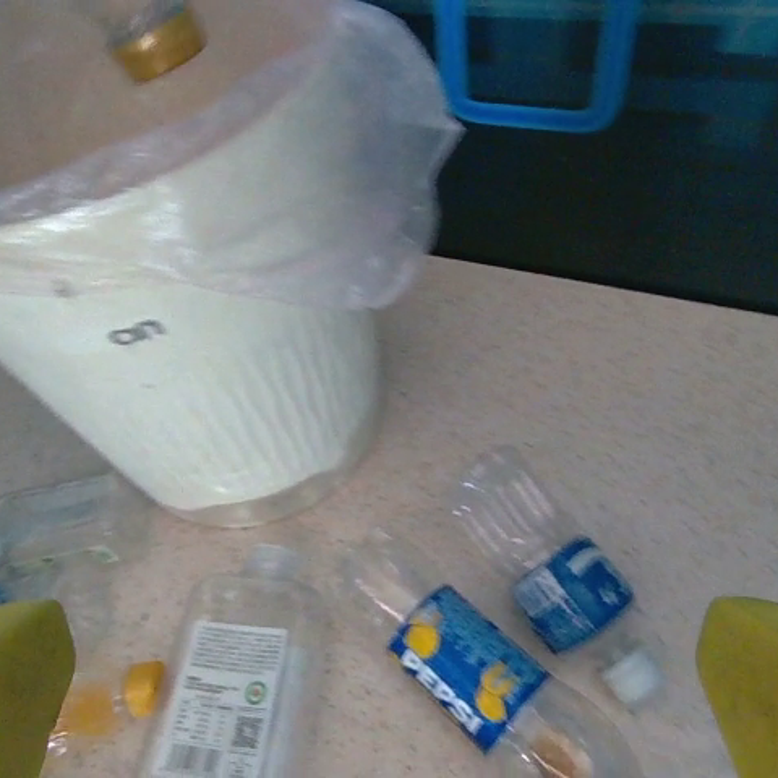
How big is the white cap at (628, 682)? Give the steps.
Physical size ≈ 2.9 cm
Edge pixels: (613, 694), (654, 663)
Size in pixels = √((654 - 613)² + (694 - 663)²) = 51 px
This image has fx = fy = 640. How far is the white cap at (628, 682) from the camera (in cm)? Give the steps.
Depth = focal length · physical size / size in pixels = 640 · 2.9 / 51 = 36.4 cm
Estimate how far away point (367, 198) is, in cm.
27.8
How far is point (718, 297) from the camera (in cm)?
53.8
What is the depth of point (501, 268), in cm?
60.1
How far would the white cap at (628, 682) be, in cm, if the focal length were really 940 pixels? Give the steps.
Depth = focal length · physical size / size in pixels = 940 · 2.9 / 51 = 53.5 cm
